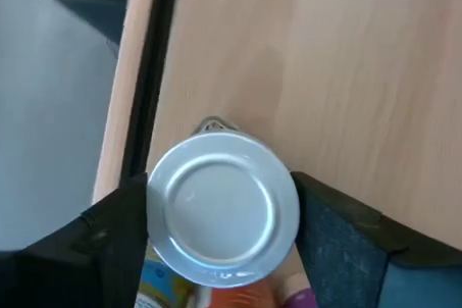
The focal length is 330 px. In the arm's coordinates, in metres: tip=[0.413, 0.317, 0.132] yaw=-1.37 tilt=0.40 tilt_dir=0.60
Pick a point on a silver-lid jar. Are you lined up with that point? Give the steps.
Silver-lid jar: pixel (222, 206)
Going straight down, the gripper lands at: (217, 187)
Error right in the image ≈ 0.003 m
Error up in the image ≈ -0.003 m
Image right, in the arm's axes = (cos(yaw), sin(yaw)) = (cos(-1.37), sin(-1.37)) = (0.199, -0.980)
Image up, in the arm's axes = (-sin(yaw), cos(yaw)) = (0.980, 0.199)
Move = error right · image right + error up · image up = 0.003 · (0.199, -0.980) + (-0.003) · (0.980, 0.199) = (-0.002, -0.004) m
Target = tip + move = (0.413, 0.317) + (-0.002, -0.004) = (0.411, 0.313) m
Distance to move = √((-0.002)² + (-0.004)²) = 0.004 m
Lined up (within 0.02 m)? 0.004 < 0.02, so yes
